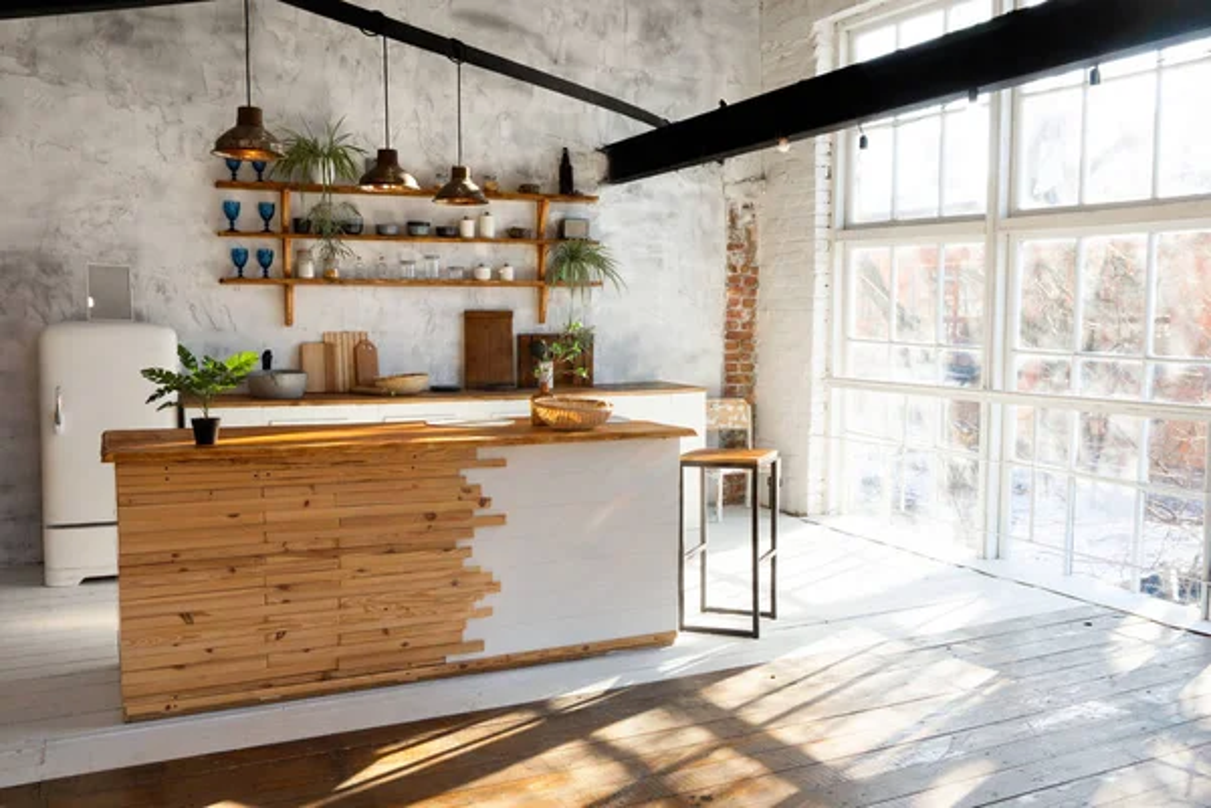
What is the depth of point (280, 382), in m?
6.613
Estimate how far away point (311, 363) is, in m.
7.172
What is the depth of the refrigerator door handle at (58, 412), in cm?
597.3
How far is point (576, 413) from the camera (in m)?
4.793
